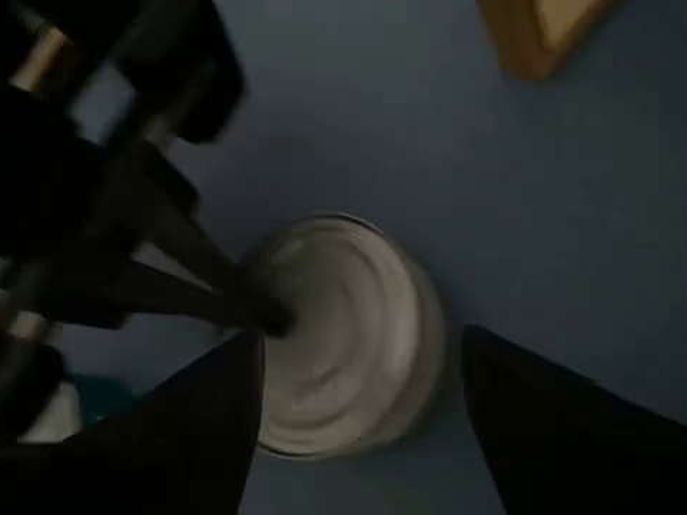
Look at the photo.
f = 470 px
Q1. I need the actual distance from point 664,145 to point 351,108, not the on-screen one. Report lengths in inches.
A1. ~5.3 in.

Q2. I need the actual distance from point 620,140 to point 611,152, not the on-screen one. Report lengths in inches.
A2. ~0.2 in.

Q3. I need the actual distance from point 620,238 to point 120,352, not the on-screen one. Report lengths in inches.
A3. ~10.0 in.

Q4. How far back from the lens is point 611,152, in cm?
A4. ~16.7 cm.

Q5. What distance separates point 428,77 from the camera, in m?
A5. ~0.219 m.

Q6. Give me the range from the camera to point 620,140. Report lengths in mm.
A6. ~167 mm.

